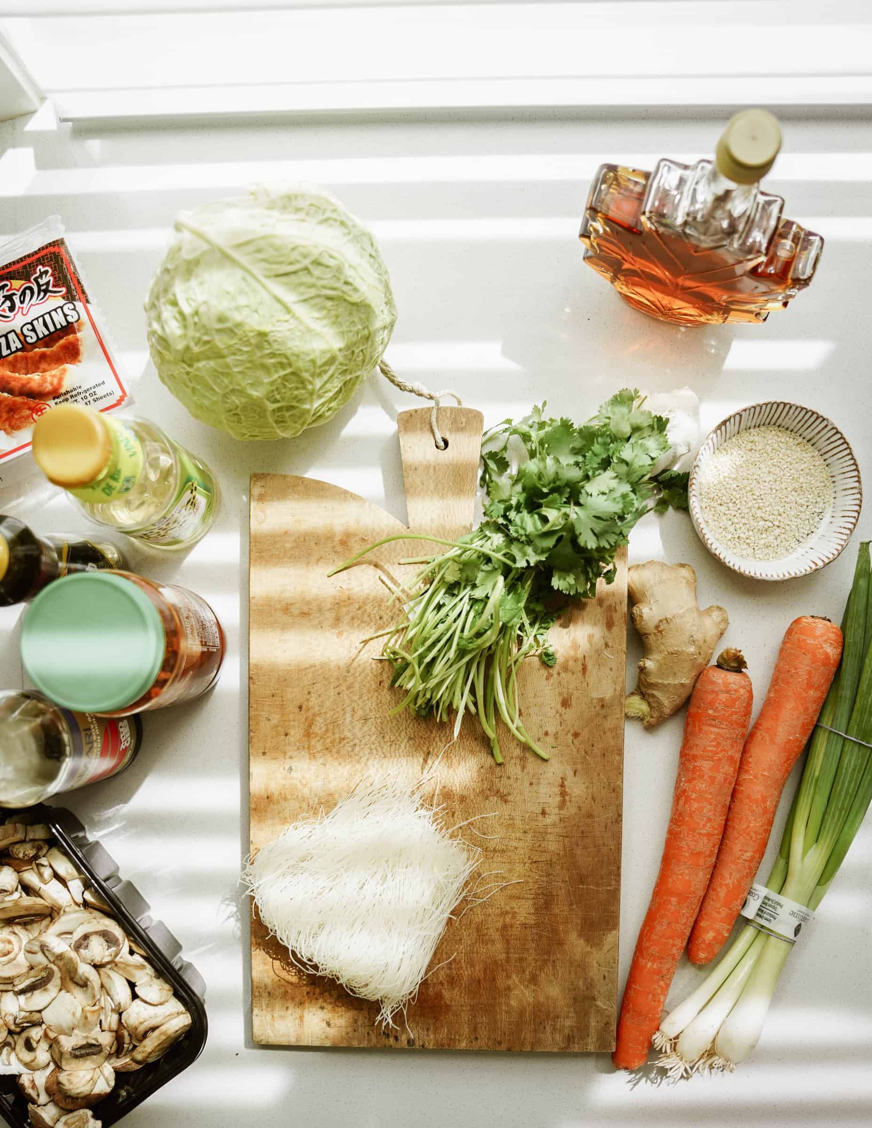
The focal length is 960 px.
What distance separates the orange carrot located at x=686, y=846 from the camera, in centimeters?
Answer: 56.2 cm
What distance separates the jar of chili sauce located at x=121, y=644 from the camera, in centimeters?
Answer: 47.4 cm
What distance separates the bunch of cilantro from the camera, in centimeters?
Answer: 52.1 cm
What distance separates the maple leaf shaped glass bottle located at x=702, y=234 from the camera, in centimeters?
Answer: 50.4 cm
What distance separates the small white bowl from the camera, in centimeters?
Answer: 56.8 cm
What distance separates the spot at x=235, y=741 from the camera, in centimeters?
Answer: 58.8 cm
How far from the camera would you say the spot at x=844, y=605 is, in centimeters?
Answer: 59.2 cm
Tell me the distance from the camera to the spot at x=748, y=426. (Unit: centimeters)
Answer: 56.7 cm
